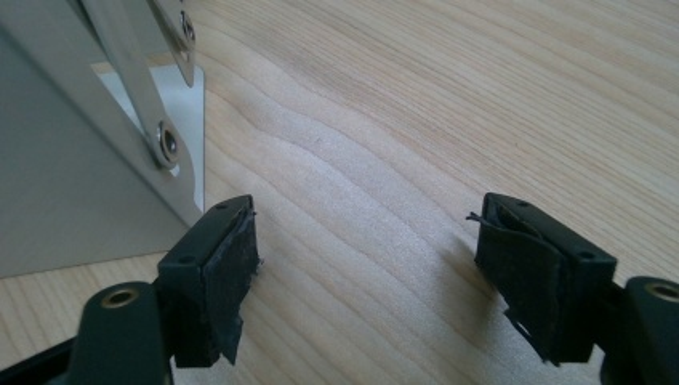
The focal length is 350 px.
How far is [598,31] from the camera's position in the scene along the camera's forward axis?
0.529 ft

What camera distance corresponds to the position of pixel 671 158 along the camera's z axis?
0.126 meters

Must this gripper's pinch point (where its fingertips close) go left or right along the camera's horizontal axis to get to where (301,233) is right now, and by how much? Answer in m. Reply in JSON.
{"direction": "left", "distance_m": 0.021}

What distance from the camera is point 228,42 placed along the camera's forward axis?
0.514ft

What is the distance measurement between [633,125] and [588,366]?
0.332 ft

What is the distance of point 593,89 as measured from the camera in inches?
5.62

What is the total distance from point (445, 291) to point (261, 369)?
0.055m

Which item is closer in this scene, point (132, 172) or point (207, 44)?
point (132, 172)

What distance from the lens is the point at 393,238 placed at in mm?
110

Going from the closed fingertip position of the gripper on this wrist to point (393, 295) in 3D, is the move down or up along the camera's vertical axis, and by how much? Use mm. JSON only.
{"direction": "down", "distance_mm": 23}

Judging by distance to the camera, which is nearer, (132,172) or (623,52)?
(132,172)

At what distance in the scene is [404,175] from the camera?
0.398 ft

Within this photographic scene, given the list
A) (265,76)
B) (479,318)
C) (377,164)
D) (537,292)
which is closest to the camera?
(537,292)

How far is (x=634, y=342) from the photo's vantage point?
0.169 feet

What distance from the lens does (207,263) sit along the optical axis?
0.062 m

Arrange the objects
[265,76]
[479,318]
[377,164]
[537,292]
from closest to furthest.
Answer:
[537,292] < [479,318] < [377,164] < [265,76]

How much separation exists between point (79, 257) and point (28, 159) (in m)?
0.045

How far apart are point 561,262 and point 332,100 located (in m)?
0.101

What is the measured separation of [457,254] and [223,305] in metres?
0.071

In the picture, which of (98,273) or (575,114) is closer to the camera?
(98,273)

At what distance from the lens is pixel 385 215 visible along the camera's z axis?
0.373 ft

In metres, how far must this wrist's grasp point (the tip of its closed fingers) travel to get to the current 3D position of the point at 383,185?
0.013

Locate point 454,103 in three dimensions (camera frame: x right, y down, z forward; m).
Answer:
(0.046, -0.035, 0.138)

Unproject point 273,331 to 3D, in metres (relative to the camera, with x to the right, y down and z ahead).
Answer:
(-0.018, 0.038, 0.096)

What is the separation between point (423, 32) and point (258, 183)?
0.105 metres

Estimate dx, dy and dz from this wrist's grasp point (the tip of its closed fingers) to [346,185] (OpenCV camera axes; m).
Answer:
(-0.006, -0.009, 0.007)

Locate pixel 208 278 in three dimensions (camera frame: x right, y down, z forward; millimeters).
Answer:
(-23, 15, 61)
